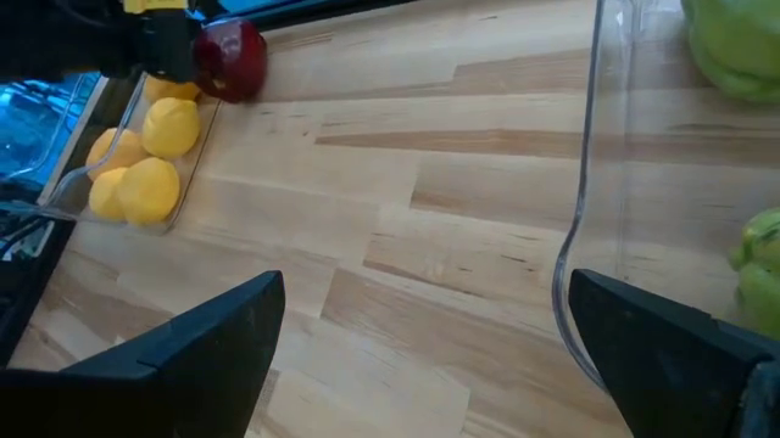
Given the gripper's current pointing direction, how far ahead of the fingertips is the yellow lemon near (172, 122)?
(A) 0.155 m
(B) 0.325 m
(B) 0.325 m
pointing at the yellow lemon near (172, 122): required horizontal and vertical move
(A) right: 0.248 m; up: 0.006 m
(B) left: 0.248 m; up: 0.006 m
(B) left: 0.248 m; up: 0.006 m
